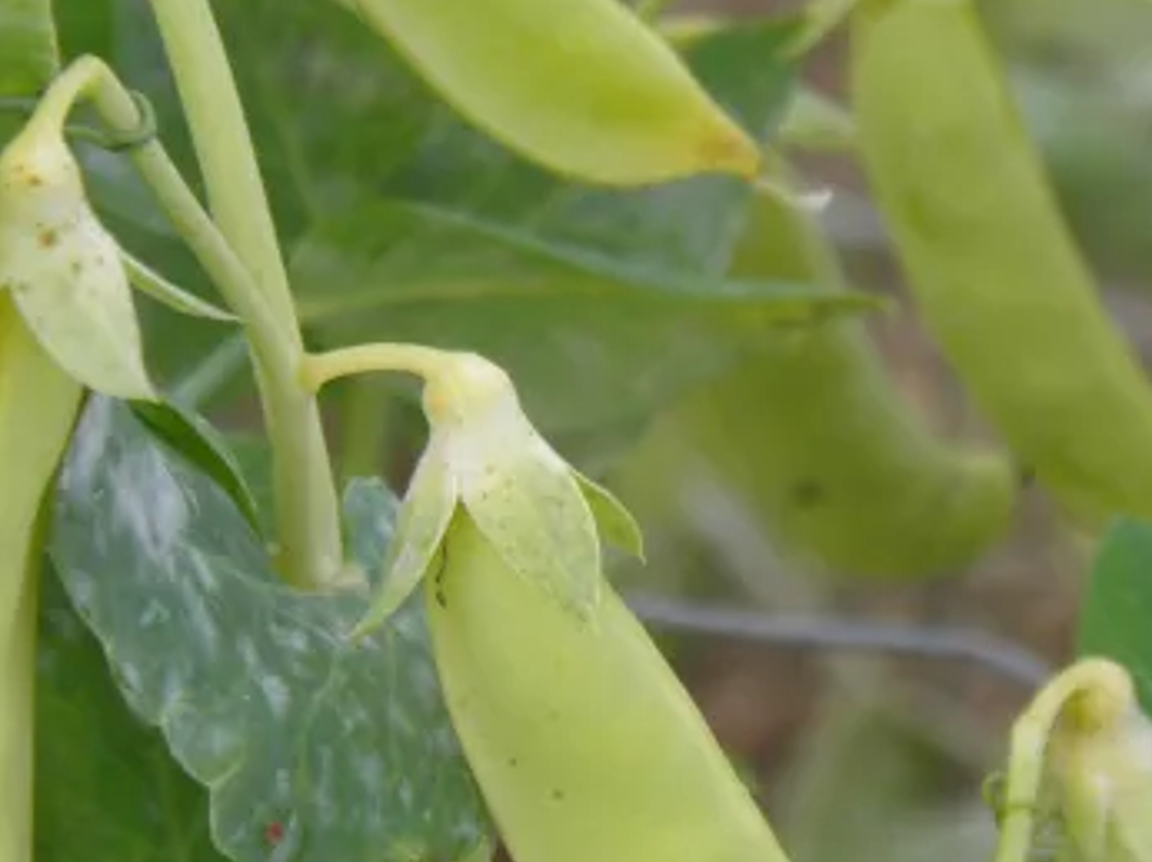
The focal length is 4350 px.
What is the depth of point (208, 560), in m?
0.338
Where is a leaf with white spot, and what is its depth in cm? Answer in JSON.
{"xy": [261, 667], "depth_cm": 33.5}
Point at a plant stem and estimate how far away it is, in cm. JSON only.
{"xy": [234, 208], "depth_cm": 33.8}
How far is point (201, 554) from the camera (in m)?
0.338
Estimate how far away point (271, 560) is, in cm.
35.0
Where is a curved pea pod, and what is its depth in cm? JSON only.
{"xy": [1043, 311], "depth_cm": 45.5}
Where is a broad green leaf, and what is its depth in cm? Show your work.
Position in the image: (477, 201)
Endpoints: (124, 48), (730, 361)
Size in the image = √((730 - 124)² + (361 - 48)²) = 682 px
Physical size ≈ 6.9 cm
Depth = focal length · physical size / size in the image = 4350 · 6.9 / 682 = 44.0 cm
